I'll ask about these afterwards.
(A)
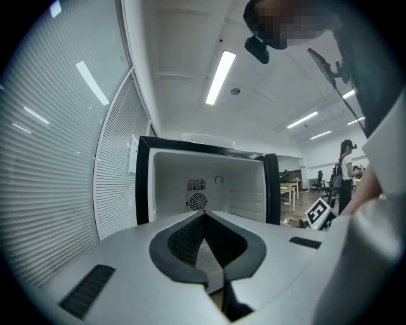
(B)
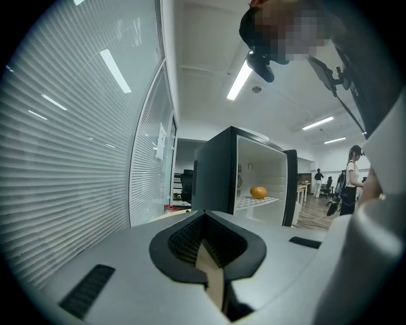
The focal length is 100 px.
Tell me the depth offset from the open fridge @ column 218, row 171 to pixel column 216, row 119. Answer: Around 2.76 meters.
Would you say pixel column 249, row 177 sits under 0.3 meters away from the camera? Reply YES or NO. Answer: NO.
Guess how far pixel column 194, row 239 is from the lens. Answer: Around 0.08 meters.
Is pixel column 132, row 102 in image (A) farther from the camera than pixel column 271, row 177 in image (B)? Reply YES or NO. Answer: YES.
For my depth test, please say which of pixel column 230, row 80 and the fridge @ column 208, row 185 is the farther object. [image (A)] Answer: Pixel column 230, row 80.
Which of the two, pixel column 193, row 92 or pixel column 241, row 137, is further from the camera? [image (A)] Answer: Pixel column 241, row 137.
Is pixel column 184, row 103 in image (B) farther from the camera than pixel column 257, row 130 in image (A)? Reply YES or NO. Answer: NO.
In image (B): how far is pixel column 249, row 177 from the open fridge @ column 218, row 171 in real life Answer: Around 0.36 meters.
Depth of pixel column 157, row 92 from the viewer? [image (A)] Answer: Around 1.76 meters.
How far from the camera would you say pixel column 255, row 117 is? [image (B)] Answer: Around 3.04 meters.
